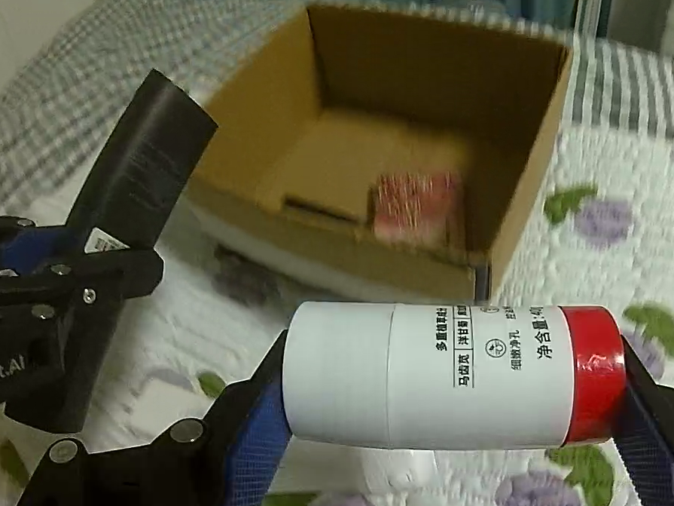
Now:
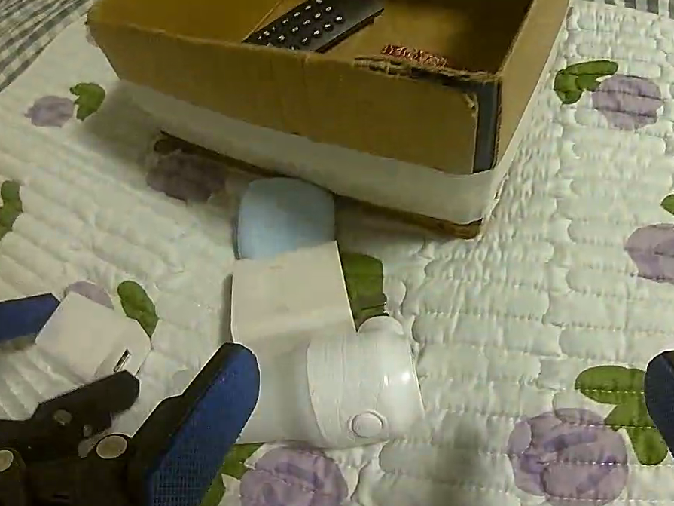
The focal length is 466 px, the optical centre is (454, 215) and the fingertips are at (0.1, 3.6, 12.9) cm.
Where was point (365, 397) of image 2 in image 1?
[398, 463]
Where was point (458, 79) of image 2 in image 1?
[461, 263]
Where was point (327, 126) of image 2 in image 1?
[363, 269]
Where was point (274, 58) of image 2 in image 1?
[331, 232]
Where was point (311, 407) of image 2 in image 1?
[360, 468]
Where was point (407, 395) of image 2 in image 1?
[426, 462]
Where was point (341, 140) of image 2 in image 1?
[373, 278]
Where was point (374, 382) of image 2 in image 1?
[404, 456]
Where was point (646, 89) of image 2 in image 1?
[620, 210]
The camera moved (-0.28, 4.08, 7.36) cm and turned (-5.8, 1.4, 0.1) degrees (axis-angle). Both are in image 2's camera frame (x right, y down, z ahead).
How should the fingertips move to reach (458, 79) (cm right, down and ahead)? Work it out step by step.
Match in image 1: (461, 263)
Lens distortion: small
Without the rotation = (461, 263) rotated by (5.8, -1.4, -0.1) degrees = (450, 216)
Shift in y = 216 − 79 = 137 px
Pixels from centre = 216 − 215 = 1 px
Depth = (focal length × move down − pixels from centre × move ahead) / shift = (466 × 4.08 − 1 × 7.36) / 137 = (1901.28 − 7.36) / 137 = 1893.92 / 137 = 13.8 cm
Right of the camera = (x − centre x) × depth / focal length = (458 − 454) × 13.8 / 466 = 0.1 cm
Down from the camera = (y − centre y) × depth / focal length = (79 − 215) × 13.8 / 466 = -4.0 cm
From the fingertips = (right, down, depth) − fingertips = (0.1, -4.0, 13.8) − (0.1, 3.6, 12.9) = (0.0, -7.6, 0.9) cm
Would closing now pinch that exact spot? no
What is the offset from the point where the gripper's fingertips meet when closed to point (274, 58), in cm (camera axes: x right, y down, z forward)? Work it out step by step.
Match in image 1: (331, 232)
Lens distortion: too large to triangulate
Depth ≈ 14.5 cm
Right of the camera ≈ -6.2 cm
Down from the camera ≈ -5.4 cm
From the fingertips = (right, down, depth) − fingertips = (-6.2, -5.4, 14.5) − (0.1, 3.6, 12.9) = (-6.3, -9.0, 1.6) cm
Would closing now pinch that exact spot? no
